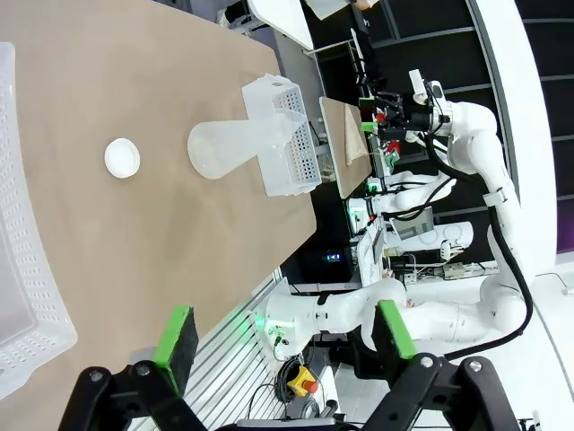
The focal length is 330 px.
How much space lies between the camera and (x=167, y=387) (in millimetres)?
94

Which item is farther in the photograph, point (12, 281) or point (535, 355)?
point (535, 355)

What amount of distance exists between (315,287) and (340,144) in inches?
38.63

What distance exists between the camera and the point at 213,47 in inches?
24.70

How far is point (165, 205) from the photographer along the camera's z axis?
46.7 cm

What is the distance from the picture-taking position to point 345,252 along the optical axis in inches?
110.18

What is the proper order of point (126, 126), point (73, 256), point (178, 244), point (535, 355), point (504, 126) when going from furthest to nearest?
point (504, 126), point (535, 355), point (178, 244), point (126, 126), point (73, 256)

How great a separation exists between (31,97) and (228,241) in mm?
417

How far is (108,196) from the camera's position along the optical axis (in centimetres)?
37.3

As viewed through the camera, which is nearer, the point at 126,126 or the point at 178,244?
the point at 126,126

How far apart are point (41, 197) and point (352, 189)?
1901 mm

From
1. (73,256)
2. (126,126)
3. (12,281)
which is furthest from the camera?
(126,126)

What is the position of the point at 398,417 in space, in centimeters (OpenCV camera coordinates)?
(3.3, 5.7, 7.9)

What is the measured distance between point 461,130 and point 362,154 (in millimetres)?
1766

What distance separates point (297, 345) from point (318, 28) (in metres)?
4.854

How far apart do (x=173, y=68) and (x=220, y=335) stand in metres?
0.597

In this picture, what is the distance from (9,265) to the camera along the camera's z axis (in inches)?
9.33

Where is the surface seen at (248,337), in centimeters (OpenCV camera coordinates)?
(-10.1, 31.8, 85.1)

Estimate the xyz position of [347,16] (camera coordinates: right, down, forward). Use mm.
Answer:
(947, -3129, 4227)

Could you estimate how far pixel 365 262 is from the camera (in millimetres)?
2029

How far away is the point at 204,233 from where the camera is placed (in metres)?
0.541

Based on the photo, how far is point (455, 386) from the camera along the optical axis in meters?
0.094

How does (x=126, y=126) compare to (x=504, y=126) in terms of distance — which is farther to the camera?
(x=504, y=126)
